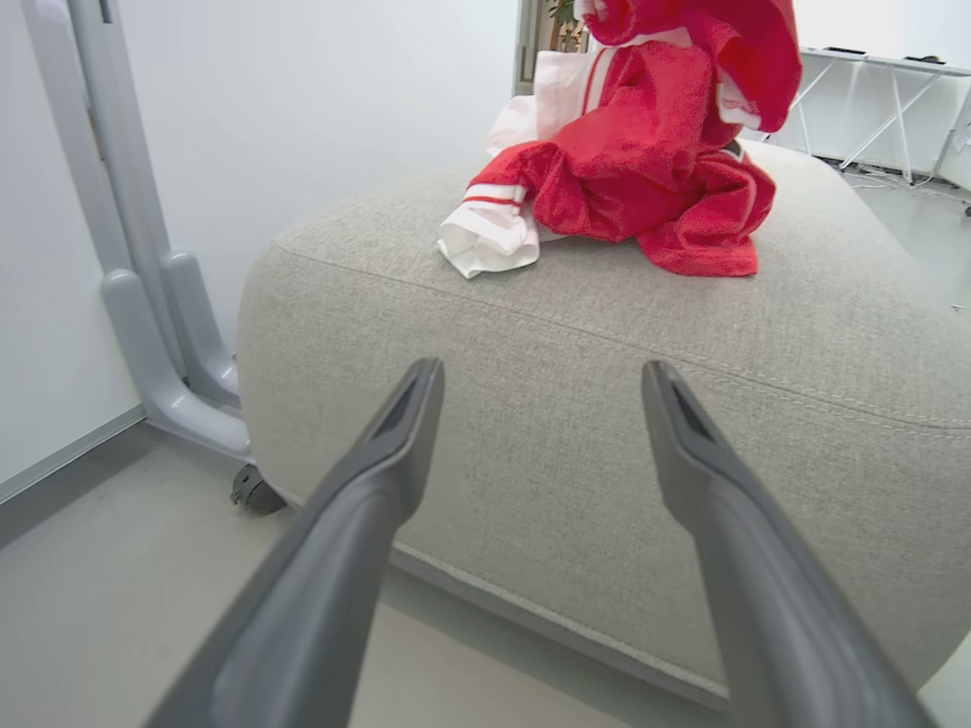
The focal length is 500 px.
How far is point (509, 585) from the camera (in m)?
0.357
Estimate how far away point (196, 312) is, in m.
0.586
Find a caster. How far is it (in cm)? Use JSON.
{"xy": [255, 496], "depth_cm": 52.4}
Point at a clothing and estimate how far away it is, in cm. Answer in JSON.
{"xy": [614, 170], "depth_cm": 28.6}
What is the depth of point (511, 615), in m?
0.395
